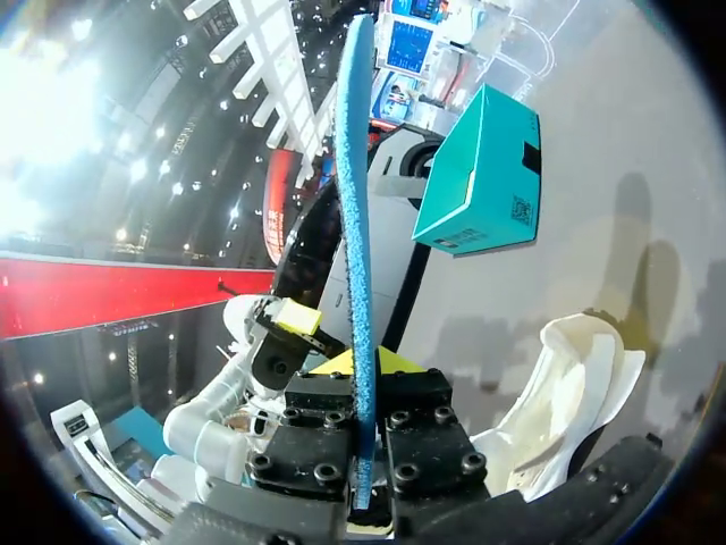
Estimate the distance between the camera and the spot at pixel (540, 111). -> 0.34 m
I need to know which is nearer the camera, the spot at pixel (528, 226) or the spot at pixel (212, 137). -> The spot at pixel (528, 226)
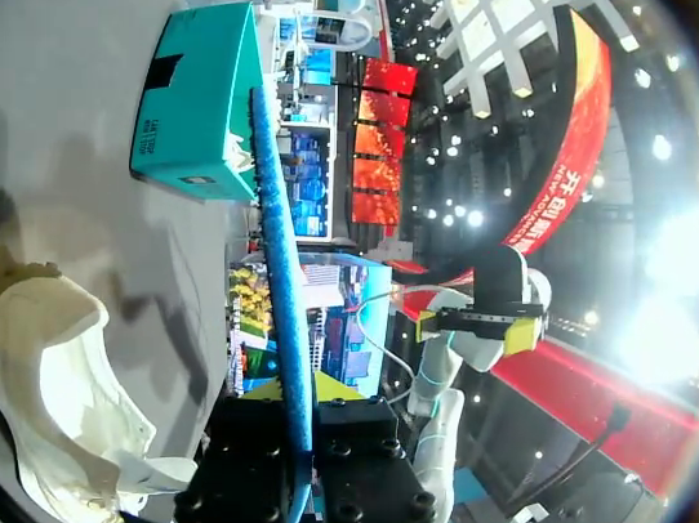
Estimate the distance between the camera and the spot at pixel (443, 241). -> 6.35 m
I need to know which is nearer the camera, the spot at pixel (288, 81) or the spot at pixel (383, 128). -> The spot at pixel (288, 81)
